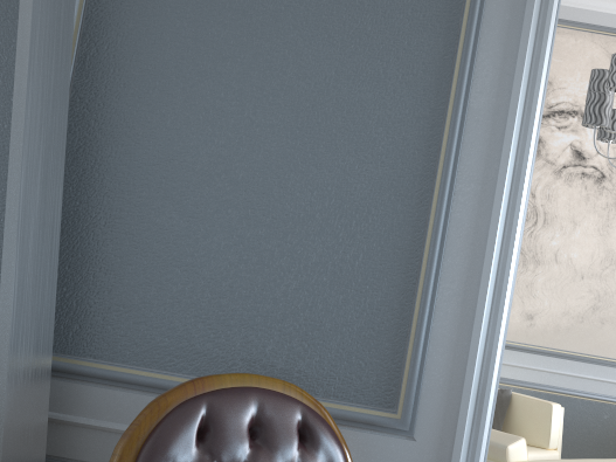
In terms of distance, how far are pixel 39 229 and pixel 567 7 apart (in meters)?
4.41

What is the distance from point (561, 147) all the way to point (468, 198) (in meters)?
3.77

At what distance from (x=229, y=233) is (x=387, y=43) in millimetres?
487

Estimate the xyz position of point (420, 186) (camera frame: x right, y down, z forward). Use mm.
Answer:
(221, -88, 2031)

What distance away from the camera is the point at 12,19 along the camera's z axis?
172cm

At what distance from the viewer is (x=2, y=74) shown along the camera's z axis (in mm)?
1694

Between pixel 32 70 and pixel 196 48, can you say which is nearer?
pixel 32 70

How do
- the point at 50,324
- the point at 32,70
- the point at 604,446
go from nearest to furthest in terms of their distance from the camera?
the point at 32,70 < the point at 50,324 < the point at 604,446

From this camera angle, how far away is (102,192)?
6.80 feet

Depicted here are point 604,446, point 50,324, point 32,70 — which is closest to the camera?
point 32,70

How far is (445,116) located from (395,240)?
0.87 feet

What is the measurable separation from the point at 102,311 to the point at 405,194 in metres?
0.64

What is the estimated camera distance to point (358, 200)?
2.04 meters

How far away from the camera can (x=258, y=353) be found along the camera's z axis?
2.04 metres

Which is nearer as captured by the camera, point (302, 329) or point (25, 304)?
point (25, 304)

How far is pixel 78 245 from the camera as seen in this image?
2.07m

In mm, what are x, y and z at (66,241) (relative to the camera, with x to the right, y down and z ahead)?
(-473, 20, 2076)

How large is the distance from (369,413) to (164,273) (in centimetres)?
49

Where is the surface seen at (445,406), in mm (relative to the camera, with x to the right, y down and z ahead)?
(270, 342, 2012)

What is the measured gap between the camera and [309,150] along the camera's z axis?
6.72 feet

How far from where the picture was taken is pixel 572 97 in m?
5.62

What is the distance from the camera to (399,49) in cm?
204

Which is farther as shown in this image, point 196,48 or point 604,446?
point 604,446
